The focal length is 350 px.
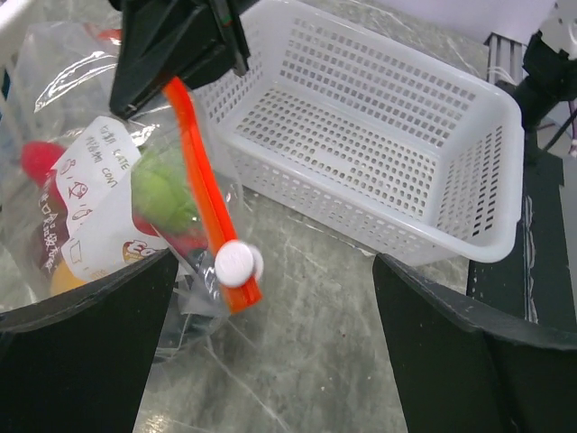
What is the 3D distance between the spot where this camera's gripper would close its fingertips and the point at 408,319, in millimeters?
61

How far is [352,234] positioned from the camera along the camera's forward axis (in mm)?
369

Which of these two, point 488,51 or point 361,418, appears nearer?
point 361,418

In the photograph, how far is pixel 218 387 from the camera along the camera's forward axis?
0.287 m

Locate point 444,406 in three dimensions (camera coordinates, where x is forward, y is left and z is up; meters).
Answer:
(0.083, -0.037, -0.045)

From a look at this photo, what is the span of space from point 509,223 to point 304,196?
0.596 feet

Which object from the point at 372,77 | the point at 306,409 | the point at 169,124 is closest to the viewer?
the point at 169,124

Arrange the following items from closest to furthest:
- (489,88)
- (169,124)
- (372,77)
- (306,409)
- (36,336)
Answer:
1. (36,336)
2. (169,124)
3. (306,409)
4. (489,88)
5. (372,77)

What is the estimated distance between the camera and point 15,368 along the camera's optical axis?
0.211 feet

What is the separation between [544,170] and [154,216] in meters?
0.566

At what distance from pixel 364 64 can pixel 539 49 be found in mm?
247

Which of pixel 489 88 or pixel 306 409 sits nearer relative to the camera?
pixel 306 409

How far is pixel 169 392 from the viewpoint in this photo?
0.913 ft

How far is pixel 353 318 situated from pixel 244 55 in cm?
25.0

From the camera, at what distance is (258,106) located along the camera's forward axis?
48.0cm

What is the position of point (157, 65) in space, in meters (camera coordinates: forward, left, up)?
(0.201, 0.075, 0.088)

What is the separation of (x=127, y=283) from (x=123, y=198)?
0.298 ft

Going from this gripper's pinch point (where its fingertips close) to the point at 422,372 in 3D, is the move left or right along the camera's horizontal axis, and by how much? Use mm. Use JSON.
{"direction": "right", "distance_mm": 43}

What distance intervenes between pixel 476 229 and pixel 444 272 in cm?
7.8

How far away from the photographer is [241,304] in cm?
15.9

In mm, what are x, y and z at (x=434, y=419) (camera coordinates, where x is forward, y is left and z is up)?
(89, -37, -51)

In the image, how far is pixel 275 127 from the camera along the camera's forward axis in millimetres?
462

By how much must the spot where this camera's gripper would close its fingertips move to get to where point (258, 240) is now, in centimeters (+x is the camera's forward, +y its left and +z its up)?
(22.0, 2.4, -0.5)

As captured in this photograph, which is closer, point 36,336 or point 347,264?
point 36,336

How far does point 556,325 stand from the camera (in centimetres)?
37.5

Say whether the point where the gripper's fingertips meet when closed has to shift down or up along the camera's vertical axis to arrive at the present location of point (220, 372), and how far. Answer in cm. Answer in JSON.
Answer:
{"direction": "down", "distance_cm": 11.0}

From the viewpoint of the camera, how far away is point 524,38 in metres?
0.736
